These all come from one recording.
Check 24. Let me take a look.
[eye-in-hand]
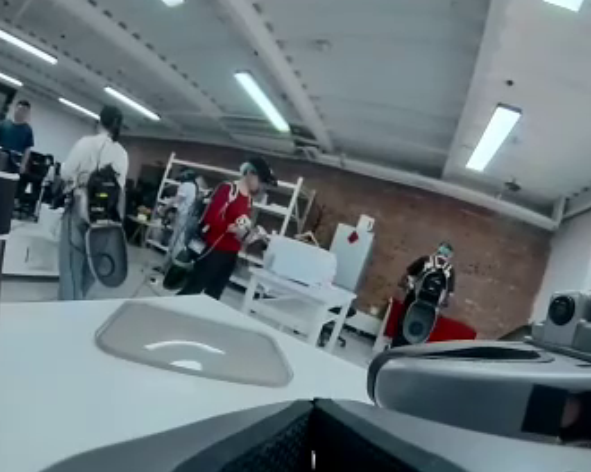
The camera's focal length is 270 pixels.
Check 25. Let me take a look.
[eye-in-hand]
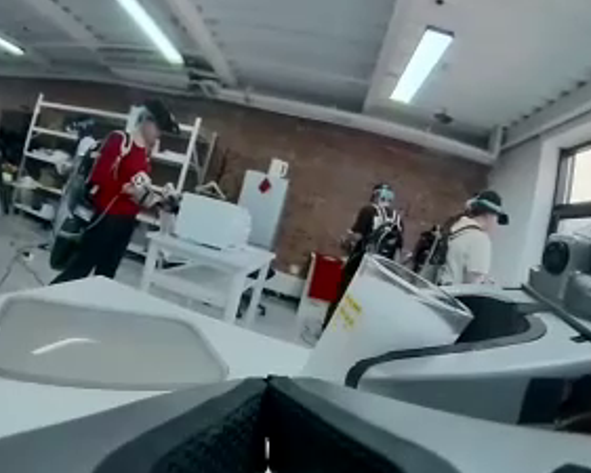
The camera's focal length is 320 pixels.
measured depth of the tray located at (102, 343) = 0.5 metres
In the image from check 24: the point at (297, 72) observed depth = 3.0 metres
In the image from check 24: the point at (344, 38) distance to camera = 2.2 metres
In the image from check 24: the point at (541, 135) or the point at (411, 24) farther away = the point at (541, 135)
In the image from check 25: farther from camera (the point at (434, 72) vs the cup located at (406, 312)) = the point at (434, 72)
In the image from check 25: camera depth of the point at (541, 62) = 2.2 metres
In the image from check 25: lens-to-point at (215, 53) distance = 3.4 metres
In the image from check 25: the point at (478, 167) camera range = 4.1 metres
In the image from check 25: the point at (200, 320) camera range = 0.7 metres
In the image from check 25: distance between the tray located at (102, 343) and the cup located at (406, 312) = 0.5 metres
